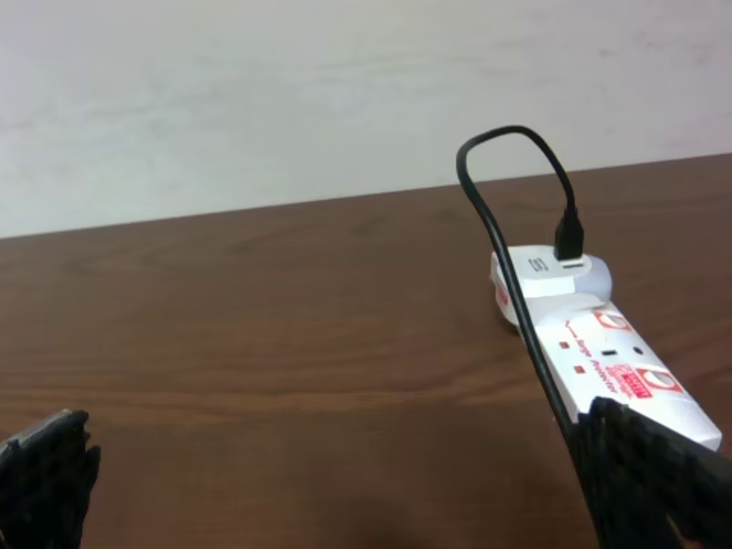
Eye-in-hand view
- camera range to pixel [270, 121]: 0.566m
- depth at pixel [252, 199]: 0.615m
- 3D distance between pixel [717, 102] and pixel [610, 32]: 0.156m
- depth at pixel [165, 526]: 0.261m
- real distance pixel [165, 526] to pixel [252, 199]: 0.426m
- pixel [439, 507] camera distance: 0.261m
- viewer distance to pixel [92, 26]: 0.501m
